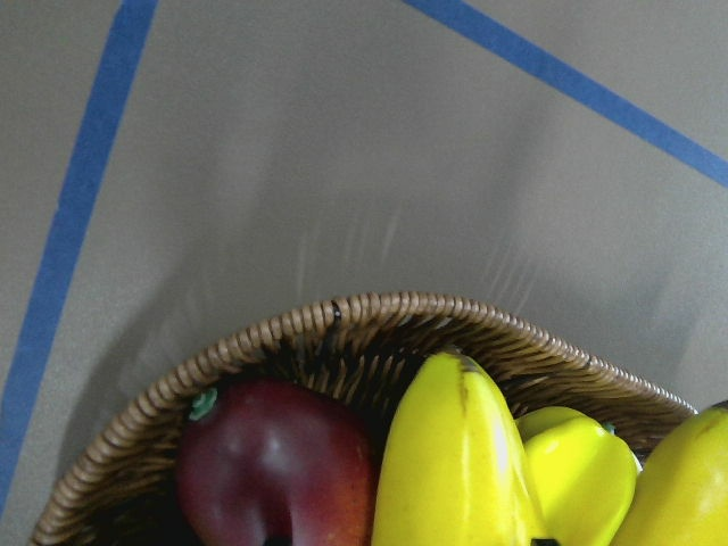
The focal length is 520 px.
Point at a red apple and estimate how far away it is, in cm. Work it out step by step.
Location: (273, 465)
Edges: (180, 462), (371, 462)
Size in pixels = 371 - 180 = 191 px
Physical size: about 5.8 cm
Distance = focal length * physical size / size in pixels = 520 * 5.8 / 191 = 15.8 cm
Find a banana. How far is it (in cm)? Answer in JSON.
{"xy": [454, 456], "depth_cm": 14.4}
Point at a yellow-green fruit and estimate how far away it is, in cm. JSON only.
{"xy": [579, 465], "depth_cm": 20.2}
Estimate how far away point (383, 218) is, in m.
0.204
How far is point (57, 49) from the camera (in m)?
0.155
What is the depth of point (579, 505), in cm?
19.6
